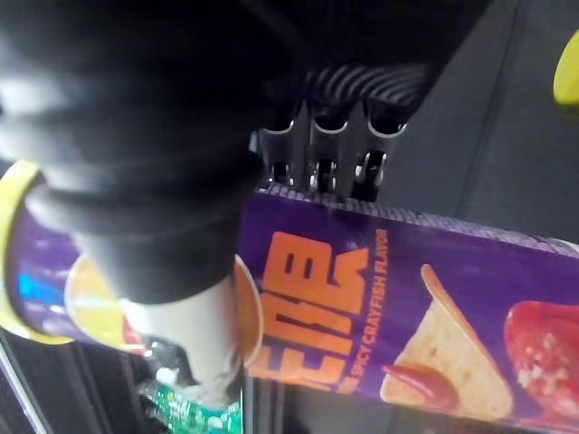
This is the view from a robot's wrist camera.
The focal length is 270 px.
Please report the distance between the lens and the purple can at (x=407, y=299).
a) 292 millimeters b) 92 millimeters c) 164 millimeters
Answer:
b
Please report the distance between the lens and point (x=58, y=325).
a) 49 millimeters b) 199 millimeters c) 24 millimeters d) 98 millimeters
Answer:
d
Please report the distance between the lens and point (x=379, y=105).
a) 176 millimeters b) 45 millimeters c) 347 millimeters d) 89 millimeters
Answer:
d
